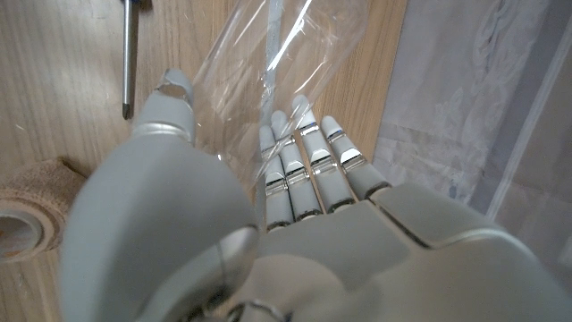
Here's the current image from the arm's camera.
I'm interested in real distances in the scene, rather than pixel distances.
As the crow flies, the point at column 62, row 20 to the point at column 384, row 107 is 18.2 in.
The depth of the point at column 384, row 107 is 15.9 in.
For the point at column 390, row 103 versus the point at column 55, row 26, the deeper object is the point at column 390, row 103.
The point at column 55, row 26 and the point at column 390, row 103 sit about 18.3 in from each other.
